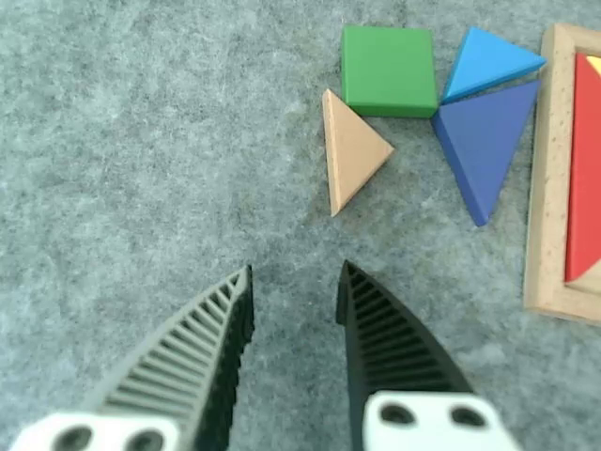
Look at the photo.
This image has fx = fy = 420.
1. If you widened the canvas to add room next to the dark blue triangle at (479, 129) on the side away from the yellow triangle at (595, 61), which edge would you extend, left or right?
left
2. In a left-to-right scan of the image, is the dark blue triangle at (479, 129) met before or after the midpoint?
after
3. After spinning the image half a turn, is the light blue triangle at (489, 61) on the left-hand side?
yes
4. To push the light blue triangle at (489, 61) off the nearer of the photo's left and right edges, which side of it do I poke, right or left?
left
5. If objects were handed over in order from the top of the image to the bottom, which of the light blue triangle at (489, 61) or the tan triangle at (358, 150) would be handed over last?
the tan triangle
6. Going to the green square after the yellow triangle at (595, 61), would the gripper head right or left?
left
